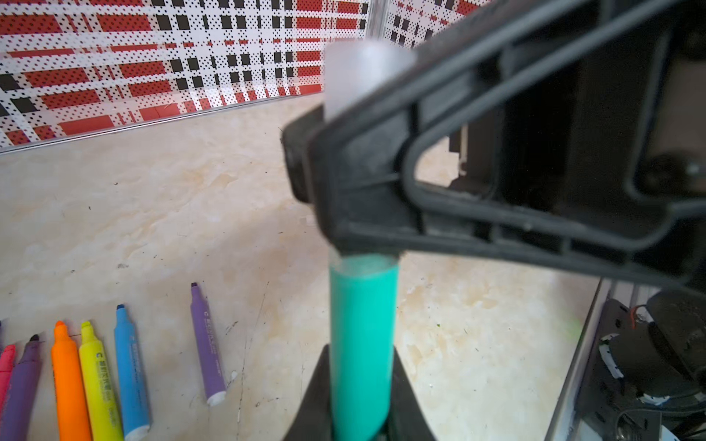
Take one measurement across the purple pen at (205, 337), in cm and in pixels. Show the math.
Real size ≈ 11.8 cm
Endpoints: (196, 282), (217, 404)
Apparent size = √((217 − 196)² + (404 − 282)²) = 124 px
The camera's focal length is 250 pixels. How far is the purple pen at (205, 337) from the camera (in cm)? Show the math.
Distance = focal length × real size / apparent size = 250 × 11.8 / 124 = 23.8 cm
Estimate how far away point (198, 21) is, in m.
0.475
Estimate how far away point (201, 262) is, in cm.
30.8
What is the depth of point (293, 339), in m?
0.270
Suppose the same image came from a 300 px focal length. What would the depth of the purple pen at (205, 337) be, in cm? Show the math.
Distance = focal length × real size / apparent size = 300 × 11.8 / 124 = 28.5 cm
